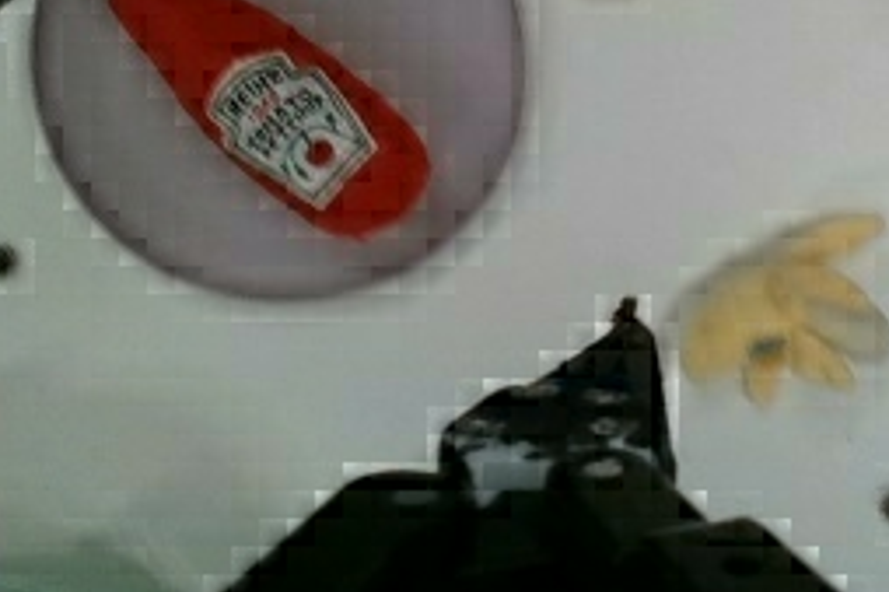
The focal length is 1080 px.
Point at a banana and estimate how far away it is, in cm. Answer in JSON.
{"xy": [785, 306], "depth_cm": 58.9}
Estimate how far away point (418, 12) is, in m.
0.577
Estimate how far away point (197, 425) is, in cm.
58.4
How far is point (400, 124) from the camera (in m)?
0.547
